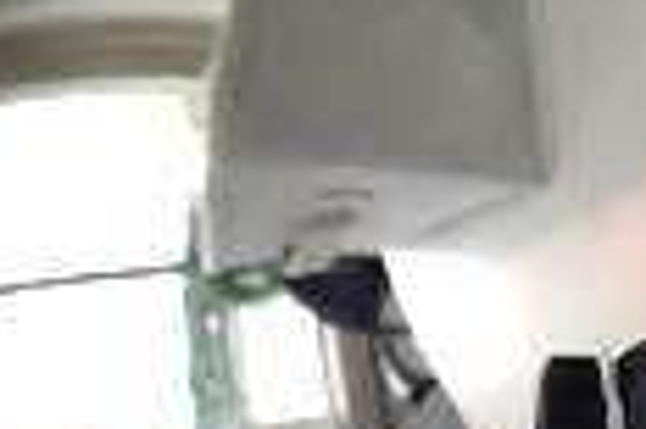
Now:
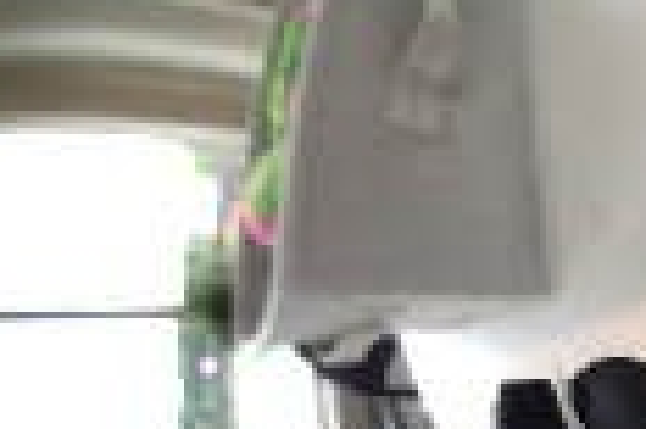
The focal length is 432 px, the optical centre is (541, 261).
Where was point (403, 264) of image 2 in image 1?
[369, 130]
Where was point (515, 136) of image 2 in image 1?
[508, 6]
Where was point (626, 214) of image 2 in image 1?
[640, 73]
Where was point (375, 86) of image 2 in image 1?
out of view
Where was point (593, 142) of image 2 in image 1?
out of view
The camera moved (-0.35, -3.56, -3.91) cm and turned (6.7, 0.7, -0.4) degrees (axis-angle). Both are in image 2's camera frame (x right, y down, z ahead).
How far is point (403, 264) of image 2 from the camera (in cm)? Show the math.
Same point in image 1: (369, 130)
Lens distortion: too large to triangulate
Depth ≈ 20.6 cm
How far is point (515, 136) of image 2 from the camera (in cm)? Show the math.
Same point in image 1: (508, 6)
Lens distortion: too large to triangulate
Depth ≈ 27.6 cm
